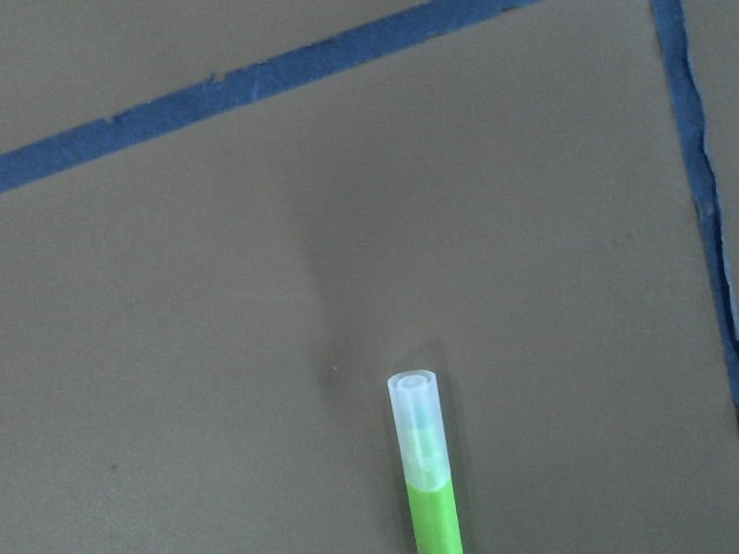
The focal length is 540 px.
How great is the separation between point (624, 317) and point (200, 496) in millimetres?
160

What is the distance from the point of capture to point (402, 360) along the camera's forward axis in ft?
0.60

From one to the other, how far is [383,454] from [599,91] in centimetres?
14.0

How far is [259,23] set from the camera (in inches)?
6.17

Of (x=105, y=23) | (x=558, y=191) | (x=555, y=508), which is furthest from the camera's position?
(x=555, y=508)

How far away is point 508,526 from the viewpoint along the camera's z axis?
20.0cm

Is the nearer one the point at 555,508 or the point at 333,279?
the point at 333,279

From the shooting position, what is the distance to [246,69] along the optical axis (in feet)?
0.52

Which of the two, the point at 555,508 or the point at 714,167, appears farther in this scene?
the point at 555,508

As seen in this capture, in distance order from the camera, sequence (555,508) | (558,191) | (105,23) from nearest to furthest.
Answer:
1. (105,23)
2. (558,191)
3. (555,508)

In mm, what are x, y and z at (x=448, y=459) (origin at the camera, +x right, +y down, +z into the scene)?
(28, 64, 191)

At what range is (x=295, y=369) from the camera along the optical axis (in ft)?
0.59

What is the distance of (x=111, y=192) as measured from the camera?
16.3 centimetres

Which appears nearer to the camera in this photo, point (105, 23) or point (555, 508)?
point (105, 23)

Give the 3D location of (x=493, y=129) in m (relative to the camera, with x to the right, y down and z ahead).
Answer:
(0.039, -0.047, 0.168)

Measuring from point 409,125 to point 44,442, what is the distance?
159mm

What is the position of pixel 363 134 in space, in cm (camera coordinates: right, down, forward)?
(-0.2, -4.5, 16.5)

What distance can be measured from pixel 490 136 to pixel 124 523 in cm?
18.1

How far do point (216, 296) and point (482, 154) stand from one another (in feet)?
0.32

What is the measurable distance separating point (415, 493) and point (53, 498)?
125mm

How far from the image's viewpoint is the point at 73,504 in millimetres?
185

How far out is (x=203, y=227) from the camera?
0.550 feet

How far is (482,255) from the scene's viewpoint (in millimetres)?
176
